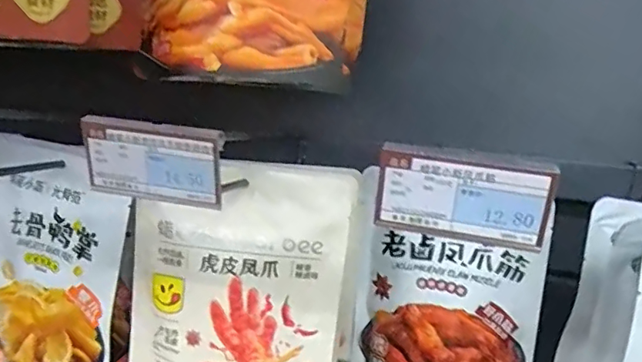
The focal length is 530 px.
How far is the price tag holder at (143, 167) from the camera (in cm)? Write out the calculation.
Edges: (86, 153), (219, 168)
True span ~ 7.2 cm
Apparent span = sqrt((219 - 86)**2 + (168 - 153)**2) = 134 px
Distance = focal length * true span / apparent span = 530 * 7.2 / 134 = 28.5 cm
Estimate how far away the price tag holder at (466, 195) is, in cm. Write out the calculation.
Edges: (379, 176), (551, 207)
True span ~ 8.3 cm
Apparent span = sqrt((551 - 379)**2 + (207 - 176)**2) = 175 px
Distance = focal length * true span / apparent span = 530 * 8.3 / 175 = 25.1 cm
